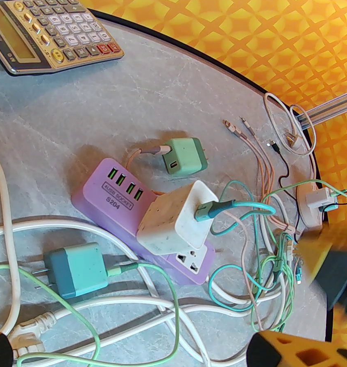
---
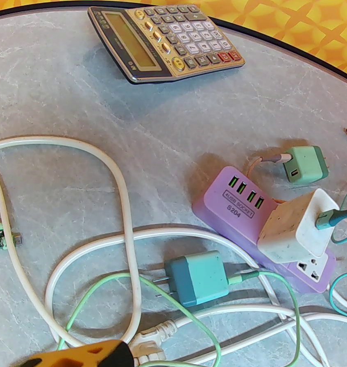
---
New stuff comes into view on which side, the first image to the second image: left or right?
Left.
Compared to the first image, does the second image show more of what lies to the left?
Yes.
